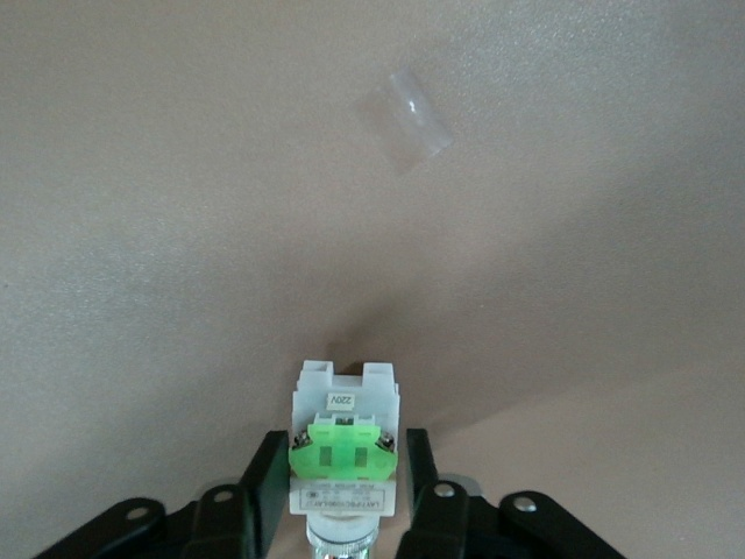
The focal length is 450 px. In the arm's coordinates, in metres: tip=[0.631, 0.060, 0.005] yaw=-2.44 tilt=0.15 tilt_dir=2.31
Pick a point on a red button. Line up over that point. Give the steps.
Red button: at (343, 447)
Where the gripper would land: (347, 455)
Error right in the picture ≈ 0.000 m
Error up in the picture ≈ 0.012 m
Picture right, in the arm's axes = (cos(yaw), sin(yaw)) = (cos(-2.44), sin(-2.44)) = (-0.764, -0.645)
Picture up, in the arm's axes = (-sin(yaw), cos(yaw)) = (0.645, -0.764)
Move = error right × picture right + error up × picture up = 0.000 × (-0.764, -0.645) + 0.012 × (0.645, -0.764) = (0.008, -0.009) m
Target = tip + move = (0.631, 0.060) + (0.008, -0.009) = (0.639, 0.051) m
Length of the move = √(0.008² + (-0.009)²) = 0.012 m
Lined up already (within 0.02 m)? 0.012 < 0.02, so yes
